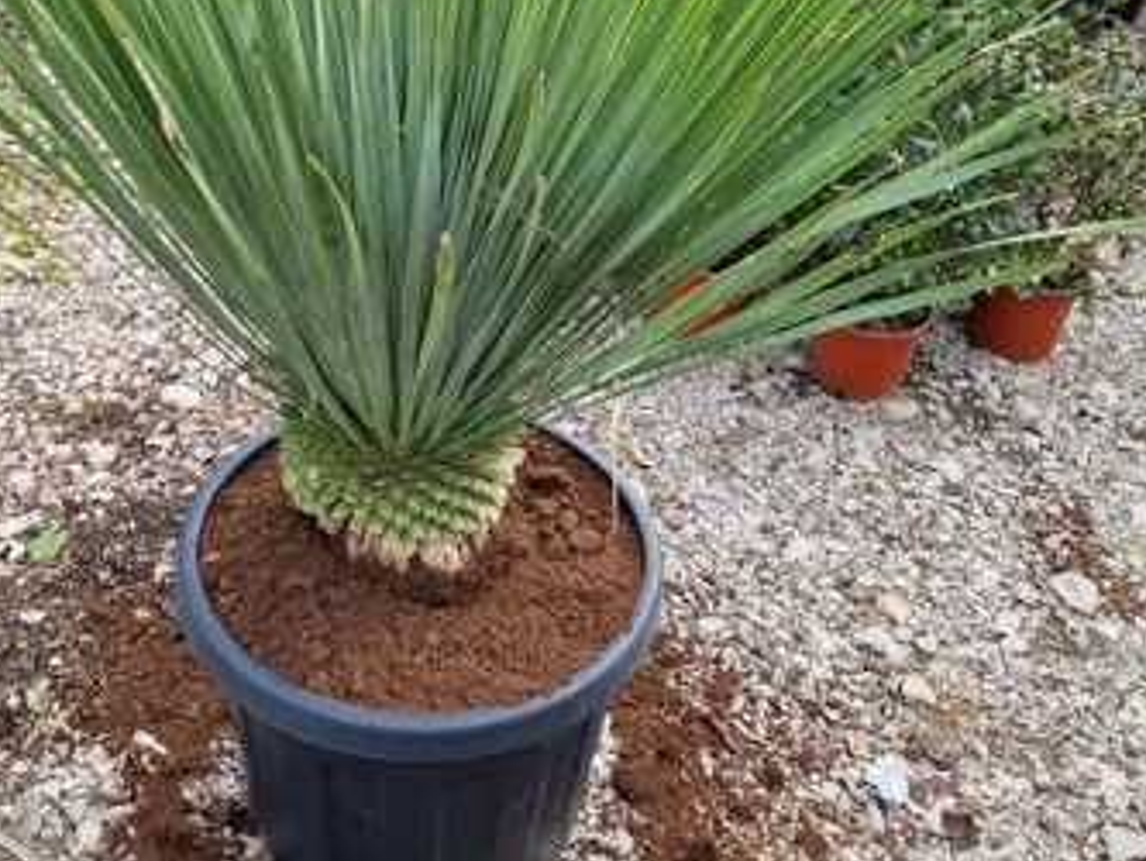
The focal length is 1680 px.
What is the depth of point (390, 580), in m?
1.646
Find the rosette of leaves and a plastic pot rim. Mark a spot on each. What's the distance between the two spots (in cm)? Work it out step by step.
Rosette of leaves: pixel (455, 18), depth ≈ 128.0 cm
Plastic pot rim: pixel (407, 724), depth ≈ 151.4 cm
Offset in the image plane ≈ 60.1 cm
Depth offset = 151.4 - 128.0 = 23.4 cm
Distance = √(offset in the image plane² + depth offset²) = √(60.1² + 23.4²) = 64.5 cm
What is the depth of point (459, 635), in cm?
161.2
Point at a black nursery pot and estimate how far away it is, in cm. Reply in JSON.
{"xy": [411, 769], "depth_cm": 155.8}
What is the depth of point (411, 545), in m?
1.580
